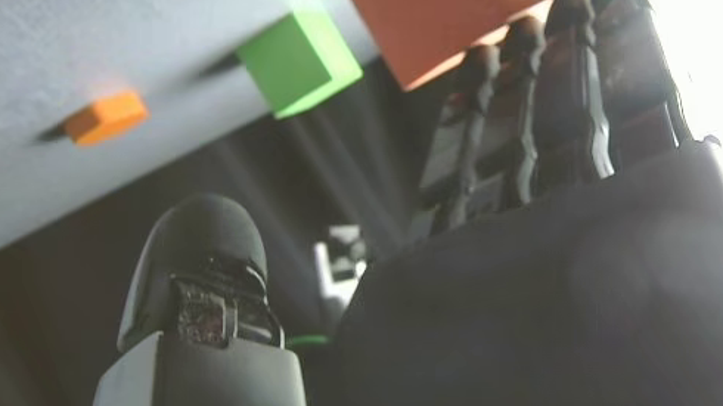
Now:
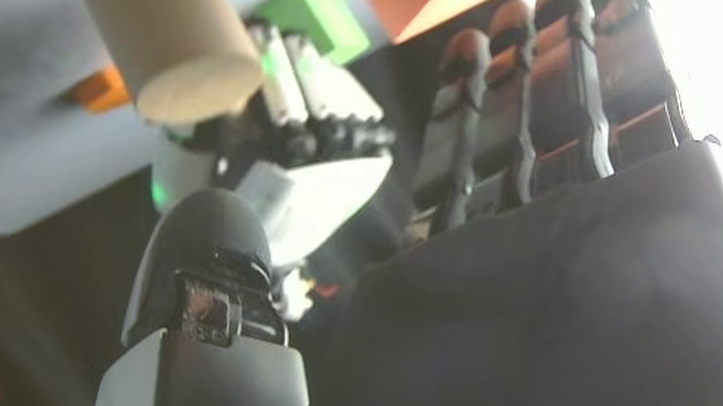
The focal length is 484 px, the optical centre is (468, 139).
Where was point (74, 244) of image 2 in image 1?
[44, 270]
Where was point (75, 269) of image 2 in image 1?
[45, 296]
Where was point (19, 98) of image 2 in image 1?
[7, 134]
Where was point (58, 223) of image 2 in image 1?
[27, 248]
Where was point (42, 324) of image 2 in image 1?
[9, 354]
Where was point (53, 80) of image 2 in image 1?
[43, 116]
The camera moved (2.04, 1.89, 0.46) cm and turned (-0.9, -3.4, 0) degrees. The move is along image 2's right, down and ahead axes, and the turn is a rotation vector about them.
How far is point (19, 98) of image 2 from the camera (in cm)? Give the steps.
Match in image 1: (7, 134)
Lens distortion: small
Without the rotation = (7, 134) rotated by (0.9, 3.4, 0) degrees = (59, 127)
Disparity in x = 59 − 19 = 40 px
Pixels from centre = 59 − 468 = -409 px
Depth = (focal length × move right − pixels from centre × move ahead) ÷ disparity = (484 × 2.04 − (-409) × 0.46) ÷ 40 = (987.36 − (-188.14)) ÷ 40 = 1175.5 ÷ 40 = 29.4 cm
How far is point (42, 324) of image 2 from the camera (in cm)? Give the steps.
Match in image 1: (9, 354)
Lens distortion: too large to triangulate
Depth ≈ 65.0 cm
